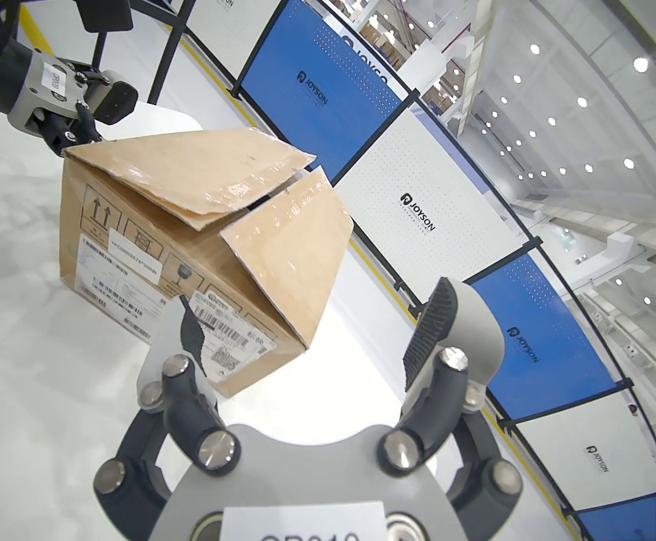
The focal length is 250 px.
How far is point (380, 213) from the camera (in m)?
2.303
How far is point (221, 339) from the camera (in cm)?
24.2
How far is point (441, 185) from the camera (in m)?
2.006
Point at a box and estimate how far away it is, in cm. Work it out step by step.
Position in the image: (156, 219)
Endpoints: (62, 180), (326, 302)
Size in the image = √((326 - 62)² + (302 - 180)²) = 291 px
Actual size ≈ 24.6 cm
Distance = focal length · actual size / size in the image = 250 · 24.6 / 291 = 21.1 cm
